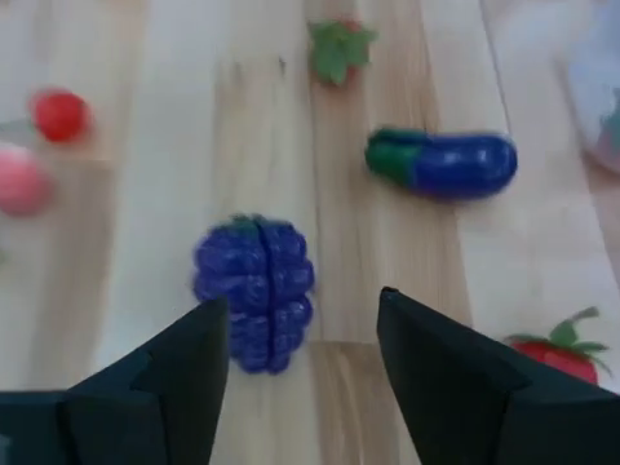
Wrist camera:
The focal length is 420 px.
For the roundish purple fruit seen at (253,265) and the eggplant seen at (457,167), the object closer to the fingertips of the gripper is the roundish purple fruit.
The way the roundish purple fruit seen at (253,265) must go, vertically in the frame, to land at the strawberry seen at (566,353) is down.
The sideways direction that takes the gripper toward the strawberry seen at (566,353) is right.
